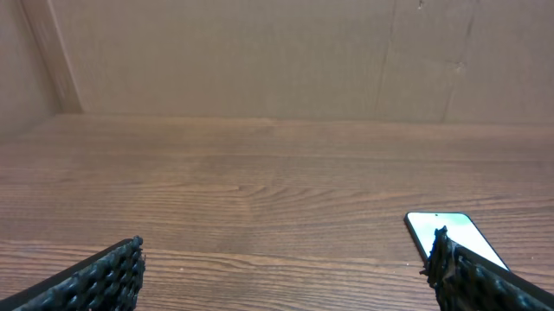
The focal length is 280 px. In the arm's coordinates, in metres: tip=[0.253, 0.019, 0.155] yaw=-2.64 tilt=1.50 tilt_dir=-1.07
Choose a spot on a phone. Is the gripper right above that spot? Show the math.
Phone: at (424, 221)
Going straight down, the gripper lands: below the picture
Gap right in the picture ≈ 0.178 m
Gap up in the picture ≈ 0.185 m
Picture right, in the arm's axes = (cos(yaw), sin(yaw)) = (cos(-2.64), sin(-2.64)) = (-0.877, -0.481)
Picture up, in the arm's axes = (-sin(yaw), cos(yaw)) = (0.481, -0.877)
Move = gap right × picture right + gap up × picture up = 0.178 × (-0.877, -0.481) + 0.185 × (0.481, -0.877) = (-0.067, -0.248) m
Target = tip + move = (0.253, 0.019) + (-0.067, -0.248) = (0.186, -0.229) m
Distance to move = √((-0.067)² + (-0.248)²) = 0.257 m
Lined up (within 0.02 m)? 0.257 ≥ 0.02, so no
